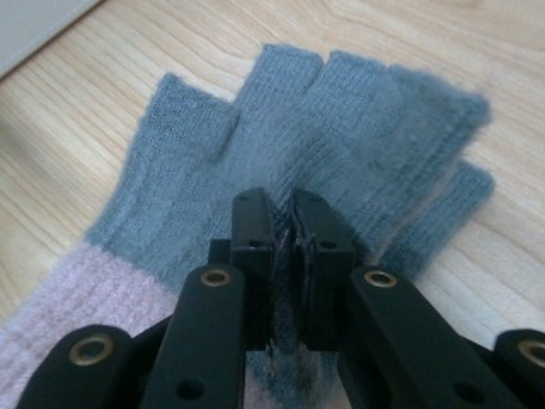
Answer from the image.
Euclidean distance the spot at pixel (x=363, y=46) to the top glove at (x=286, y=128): 0.097 meters
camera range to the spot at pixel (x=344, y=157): 0.105 meters
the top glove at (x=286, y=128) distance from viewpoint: 0.104 meters
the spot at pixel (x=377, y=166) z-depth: 0.106 meters
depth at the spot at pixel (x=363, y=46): 0.177 meters
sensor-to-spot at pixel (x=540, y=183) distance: 0.150 meters
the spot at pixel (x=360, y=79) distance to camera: 0.117 meters
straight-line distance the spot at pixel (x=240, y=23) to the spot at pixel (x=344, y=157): 0.117 meters
